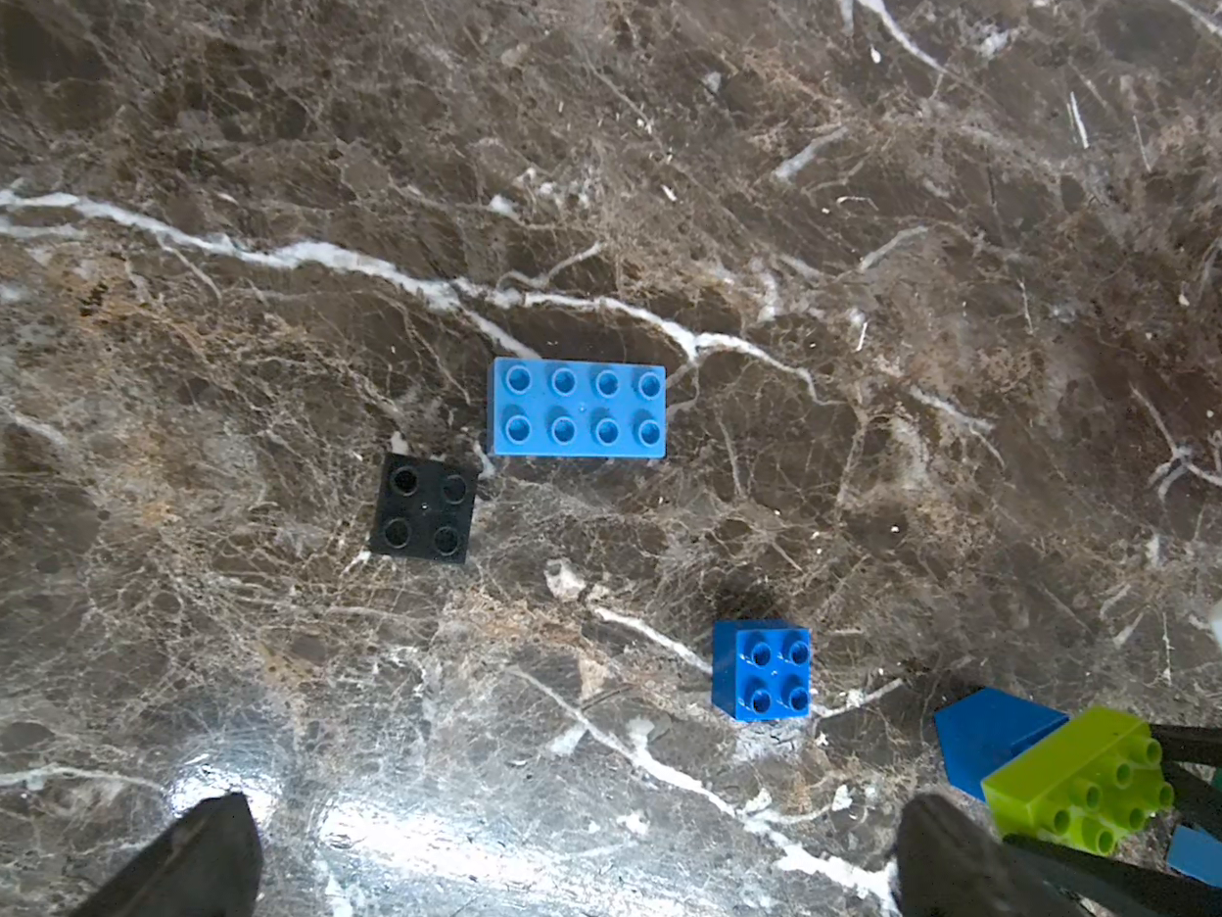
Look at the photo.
gripper opening for the near-black square plastic brick at pixel (424,502) (mm) = 31
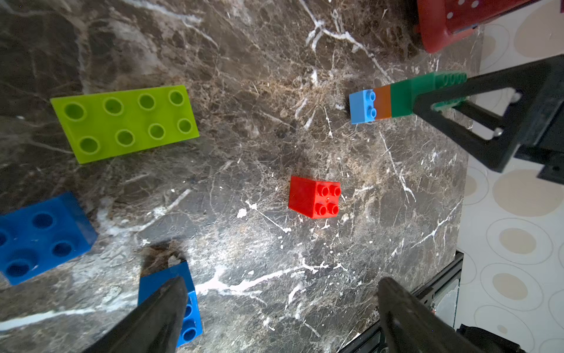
gripper opening for the blue square at pixel (361,99) (mm) = 25
